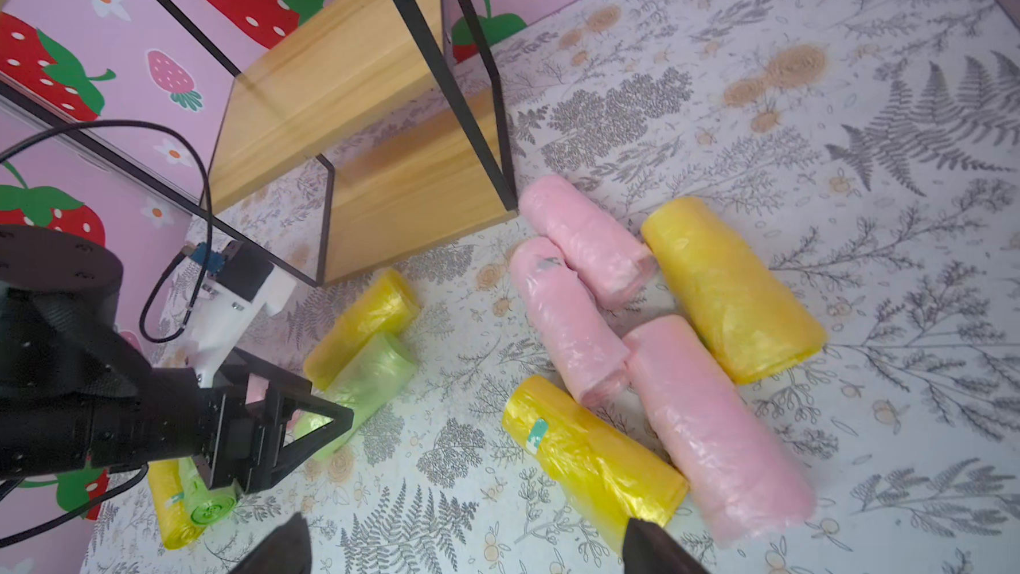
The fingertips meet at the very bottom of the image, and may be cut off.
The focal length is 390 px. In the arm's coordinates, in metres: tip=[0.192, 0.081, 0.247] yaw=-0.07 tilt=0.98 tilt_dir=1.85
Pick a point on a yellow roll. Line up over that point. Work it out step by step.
Yellow roll: pixel (592, 456)
Where the gripper would land: (603, 533)
Gap right in the picture ≈ 0.001 m
Gap up in the picture ≈ 0.046 m
Picture right, in the arm's axes = (cos(yaw), sin(yaw)) = (cos(-0.07), sin(-0.07)) = (0.998, -0.070)
Picture up, in the arm's axes = (-sin(yaw), cos(yaw)) = (0.070, 0.998)
Move = gap right * picture right + gap up * picture up = 0.001 * (0.998, -0.070) + 0.046 * (0.070, 0.998) = (0.004, 0.046) m
Goal = tip + move = (0.192, 0.081) + (0.004, 0.046) = (0.196, 0.127) m
Length of the move = sqrt(0.004^2 + 0.046^2) = 0.046 m
Already lined up (within 0.02 m)? 0.046 >= 0.02, so no
